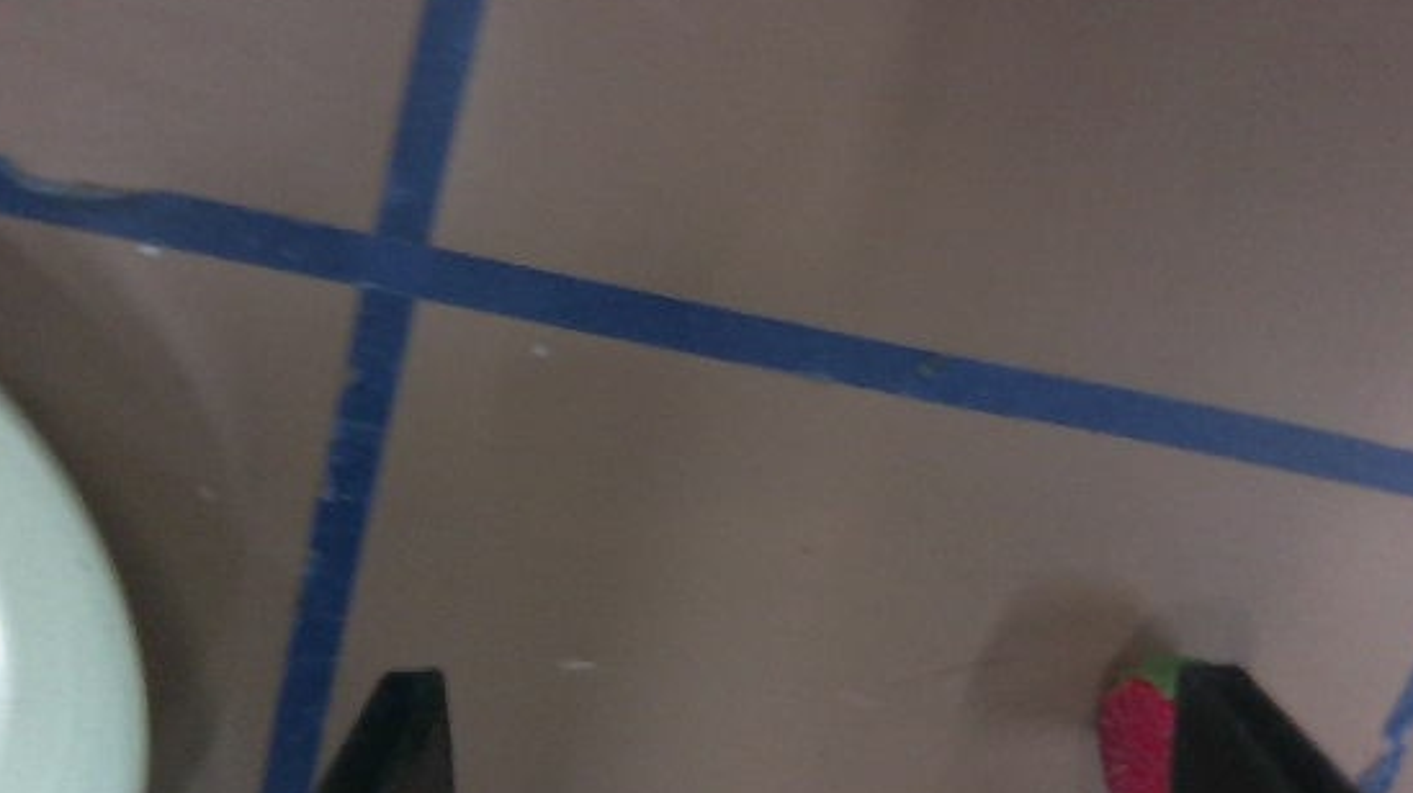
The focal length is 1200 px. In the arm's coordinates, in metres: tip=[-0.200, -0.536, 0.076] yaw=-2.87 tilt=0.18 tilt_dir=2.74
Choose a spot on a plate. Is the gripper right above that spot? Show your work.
Plate: at (11, 686)
Where the gripper would land: (732, 489)
Gap right in the image ~ -0.130 m
Gap up in the image ~ -0.024 m
Image right, in the arm's axes = (cos(yaw), sin(yaw)) = (cos(-2.87), sin(-2.87)) = (-0.963, -0.268)
Image up, in the arm's axes = (-sin(yaw), cos(yaw)) = (0.268, -0.963)
Move = gap right * image right + gap up * image up = -0.130 * (-0.963, -0.268) + (-0.024) * (0.268, -0.963) = (0.119, 0.058) m
Target = tip + move = (-0.200, -0.536) + (0.119, 0.058) = (-0.081, -0.478) m
Distance to move = sqrt(0.119**2 + 0.058**2) = 0.132 m
Lined up (within 0.02 m)? 0.132 >= 0.02, so no
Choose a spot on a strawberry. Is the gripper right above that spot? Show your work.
Strawberry: at (1138, 709)
Where the gripper would land: (732, 489)
Gap right in the image ~ 0.078 m
Gap up in the image ~ -0.047 m
Image right, in the arm's axes = (cos(yaw), sin(yaw)) = (cos(-2.87), sin(-2.87)) = (-0.963, -0.268)
Image up, in the arm's axes = (-sin(yaw), cos(yaw)) = (0.268, -0.963)
Move = gap right * image right + gap up * image up = 0.078 * (-0.963, -0.268) + (-0.047) * (0.268, -0.963) = (-0.088, 0.024) m
Target = tip + move = (-0.200, -0.536) + (-0.088, 0.024) = (-0.288, -0.512) m
Distance to move = sqrt((-0.088)**2 + 0.024**2) = 0.091 m
Lined up (within 0.02 m)? 0.091 >= 0.02, so no
